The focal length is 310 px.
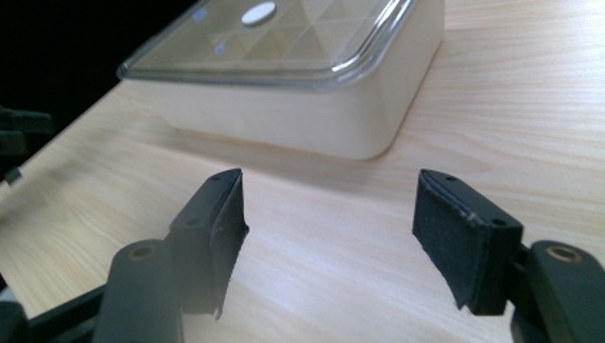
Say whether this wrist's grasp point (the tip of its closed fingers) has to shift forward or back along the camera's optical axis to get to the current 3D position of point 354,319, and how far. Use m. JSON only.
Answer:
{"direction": "forward", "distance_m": 0.054}

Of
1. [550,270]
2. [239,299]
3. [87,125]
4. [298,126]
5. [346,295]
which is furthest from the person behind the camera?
[87,125]

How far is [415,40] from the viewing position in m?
0.228

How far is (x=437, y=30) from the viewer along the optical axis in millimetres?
273

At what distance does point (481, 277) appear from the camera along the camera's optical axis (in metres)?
0.065

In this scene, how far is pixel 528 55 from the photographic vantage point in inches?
9.72

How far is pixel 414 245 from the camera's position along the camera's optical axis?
0.181m

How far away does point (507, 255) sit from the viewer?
6.4cm

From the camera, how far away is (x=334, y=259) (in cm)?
19.3

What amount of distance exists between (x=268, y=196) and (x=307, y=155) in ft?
0.157

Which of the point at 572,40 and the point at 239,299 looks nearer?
the point at 239,299

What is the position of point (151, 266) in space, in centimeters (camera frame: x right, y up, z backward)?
(-3.1, -2.0, -6.4)

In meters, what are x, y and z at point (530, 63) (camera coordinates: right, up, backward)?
(0.178, 0.084, -0.240)

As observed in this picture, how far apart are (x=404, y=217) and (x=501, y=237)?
13.5 cm

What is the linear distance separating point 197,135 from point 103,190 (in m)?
0.123

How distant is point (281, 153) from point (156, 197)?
0.133 metres

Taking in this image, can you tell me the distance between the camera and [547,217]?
0.543 feet

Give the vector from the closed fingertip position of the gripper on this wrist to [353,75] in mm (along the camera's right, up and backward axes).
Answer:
(20, 61, -64)

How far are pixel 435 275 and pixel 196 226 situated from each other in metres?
0.143

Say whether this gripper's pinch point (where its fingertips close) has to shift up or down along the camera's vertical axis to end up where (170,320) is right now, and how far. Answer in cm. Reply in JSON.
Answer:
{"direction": "down", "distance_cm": 1.8}

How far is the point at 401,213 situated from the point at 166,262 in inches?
6.35

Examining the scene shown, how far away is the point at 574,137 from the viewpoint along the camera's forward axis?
18.9cm

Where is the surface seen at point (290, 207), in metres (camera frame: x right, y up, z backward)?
(-0.009, -0.027, -0.232)

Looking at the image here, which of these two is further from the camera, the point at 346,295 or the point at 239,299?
the point at 239,299

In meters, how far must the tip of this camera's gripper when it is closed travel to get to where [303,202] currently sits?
0.120

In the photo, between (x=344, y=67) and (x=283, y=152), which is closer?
(x=344, y=67)

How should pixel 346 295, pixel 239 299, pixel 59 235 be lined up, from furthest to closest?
pixel 59 235, pixel 239 299, pixel 346 295
